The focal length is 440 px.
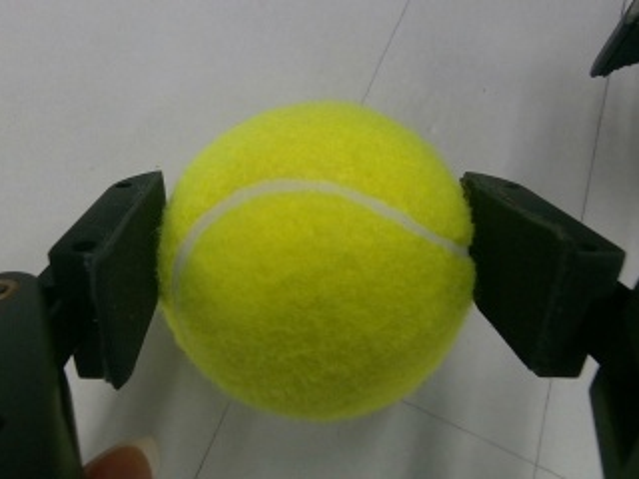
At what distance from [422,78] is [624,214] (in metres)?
0.096

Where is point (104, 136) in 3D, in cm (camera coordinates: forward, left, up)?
(12.6, 6.5, 3.1)

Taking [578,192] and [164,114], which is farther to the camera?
[578,192]

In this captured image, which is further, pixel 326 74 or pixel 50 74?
pixel 326 74

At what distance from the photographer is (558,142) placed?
7.18 inches

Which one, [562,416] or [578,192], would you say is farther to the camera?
[578,192]

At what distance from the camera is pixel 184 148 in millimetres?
133

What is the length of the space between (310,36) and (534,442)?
15.7 cm

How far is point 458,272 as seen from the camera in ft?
0.295

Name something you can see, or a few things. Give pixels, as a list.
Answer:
- fuzzy yellow tennis ball [316, 262]

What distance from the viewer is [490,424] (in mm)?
136

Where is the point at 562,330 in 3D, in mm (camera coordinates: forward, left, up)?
(82, -44, -16)

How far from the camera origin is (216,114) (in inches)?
5.50

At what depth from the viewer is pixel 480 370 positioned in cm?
14.1

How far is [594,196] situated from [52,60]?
0.201 m

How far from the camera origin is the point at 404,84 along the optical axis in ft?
0.551

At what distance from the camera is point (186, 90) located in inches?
5.48

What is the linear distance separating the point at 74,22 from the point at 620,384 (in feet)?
0.558
